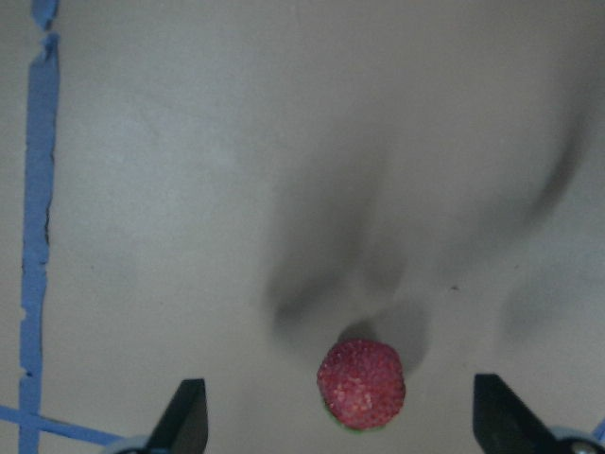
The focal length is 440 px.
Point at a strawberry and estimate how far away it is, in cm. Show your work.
Position in the image: (360, 374)
Opposite edges: (354, 338), (368, 428)
Apparent size = sqrt((368 - 354)**2 + (428 - 338)**2) = 91 px
True size ~ 3.1 cm
Depth = focal length * true size / apparent size = 440 * 3.1 / 91 = 15.0 cm
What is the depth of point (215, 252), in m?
0.161
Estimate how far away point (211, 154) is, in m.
0.145
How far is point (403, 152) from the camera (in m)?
0.141
